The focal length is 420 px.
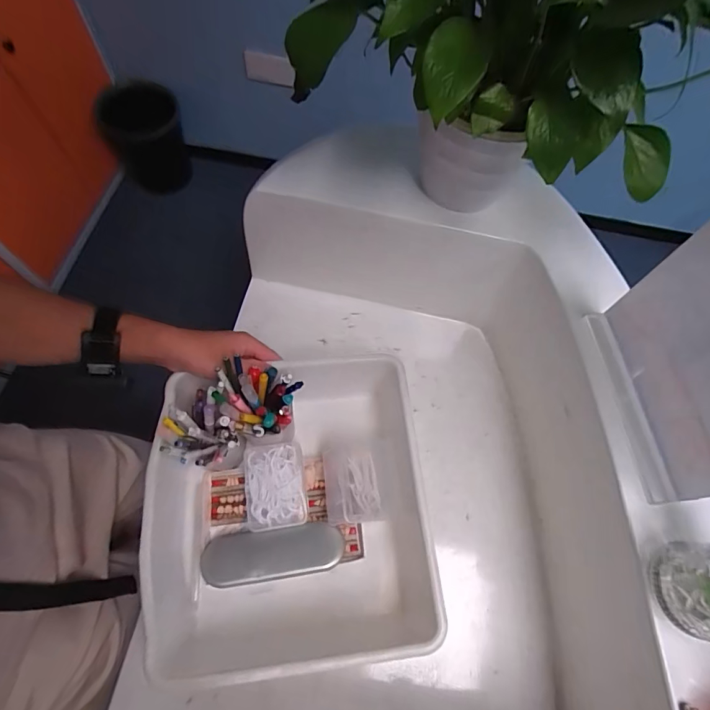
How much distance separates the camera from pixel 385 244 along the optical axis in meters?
0.608

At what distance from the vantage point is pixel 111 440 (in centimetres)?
72.2

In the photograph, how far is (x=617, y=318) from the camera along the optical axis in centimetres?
45.8

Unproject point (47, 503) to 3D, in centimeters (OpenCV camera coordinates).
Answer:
(-38.8, 18.7, 53.2)

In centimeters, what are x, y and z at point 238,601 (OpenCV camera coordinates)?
(-14.3, 30.3, 51.9)

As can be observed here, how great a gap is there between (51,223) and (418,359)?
1.763 meters

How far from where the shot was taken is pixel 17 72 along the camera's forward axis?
4.077ft

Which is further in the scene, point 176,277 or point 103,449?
point 176,277

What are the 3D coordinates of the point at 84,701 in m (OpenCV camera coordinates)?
(-0.349, 0.446, 0.544)

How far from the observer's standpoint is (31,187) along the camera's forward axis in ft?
5.245

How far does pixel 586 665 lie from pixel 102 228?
2.225 meters

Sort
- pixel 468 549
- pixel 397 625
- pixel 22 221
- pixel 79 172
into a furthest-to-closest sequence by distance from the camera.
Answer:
1. pixel 22 221
2. pixel 79 172
3. pixel 468 549
4. pixel 397 625

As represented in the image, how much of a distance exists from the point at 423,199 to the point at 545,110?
0.813 feet

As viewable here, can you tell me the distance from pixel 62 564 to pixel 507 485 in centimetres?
59.3

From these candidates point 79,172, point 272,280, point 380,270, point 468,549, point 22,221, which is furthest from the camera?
point 22,221

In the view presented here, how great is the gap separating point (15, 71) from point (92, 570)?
145.9 centimetres

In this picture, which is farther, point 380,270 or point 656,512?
point 380,270

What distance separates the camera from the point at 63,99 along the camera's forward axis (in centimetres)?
131.6

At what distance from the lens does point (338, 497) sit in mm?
550

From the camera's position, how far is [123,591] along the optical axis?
1.926 feet

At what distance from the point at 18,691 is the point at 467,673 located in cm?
49.4

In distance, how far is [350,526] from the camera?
0.561 m

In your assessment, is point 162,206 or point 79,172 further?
point 162,206
